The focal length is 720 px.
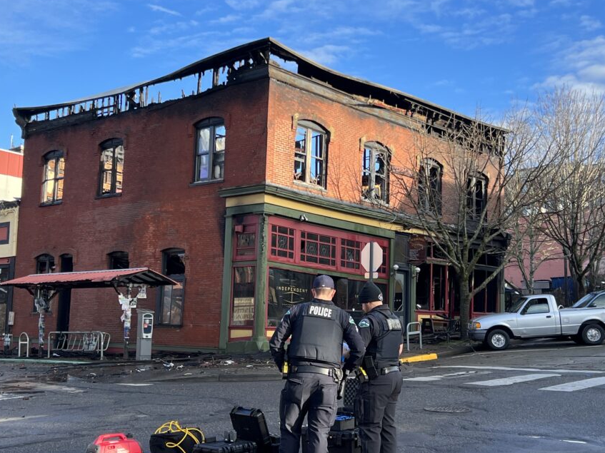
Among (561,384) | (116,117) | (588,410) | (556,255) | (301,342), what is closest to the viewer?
(301,342)

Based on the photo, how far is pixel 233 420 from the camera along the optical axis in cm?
742

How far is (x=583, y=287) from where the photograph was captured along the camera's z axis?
29.5 m

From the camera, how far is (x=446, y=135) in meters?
25.8

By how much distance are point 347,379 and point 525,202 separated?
17725 mm

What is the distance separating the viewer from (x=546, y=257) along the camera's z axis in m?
40.9

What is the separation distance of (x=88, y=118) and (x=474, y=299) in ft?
57.2

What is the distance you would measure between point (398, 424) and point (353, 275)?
47.8 feet

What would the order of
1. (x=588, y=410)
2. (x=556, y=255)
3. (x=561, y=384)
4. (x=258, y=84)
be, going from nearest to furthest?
(x=588, y=410), (x=561, y=384), (x=258, y=84), (x=556, y=255)

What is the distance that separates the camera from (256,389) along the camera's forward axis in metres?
13.7

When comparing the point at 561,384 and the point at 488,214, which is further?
the point at 488,214

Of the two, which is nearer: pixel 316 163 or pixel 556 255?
pixel 316 163

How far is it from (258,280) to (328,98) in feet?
22.2

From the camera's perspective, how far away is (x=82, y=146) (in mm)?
26994

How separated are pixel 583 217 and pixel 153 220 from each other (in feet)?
58.8

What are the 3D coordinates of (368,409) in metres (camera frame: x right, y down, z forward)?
(0.59, 1.64, 6.39)

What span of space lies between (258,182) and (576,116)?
1352 cm

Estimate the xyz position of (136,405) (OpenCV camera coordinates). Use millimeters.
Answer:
(-2701, 2922, 11693)

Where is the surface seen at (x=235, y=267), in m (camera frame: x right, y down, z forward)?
(-1.99, 1.23, 21.36)

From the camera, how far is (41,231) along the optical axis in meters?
28.1

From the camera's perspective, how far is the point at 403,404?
36.9 feet

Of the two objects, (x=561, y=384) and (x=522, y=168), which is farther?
(x=522, y=168)

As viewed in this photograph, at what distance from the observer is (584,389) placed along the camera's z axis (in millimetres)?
12513
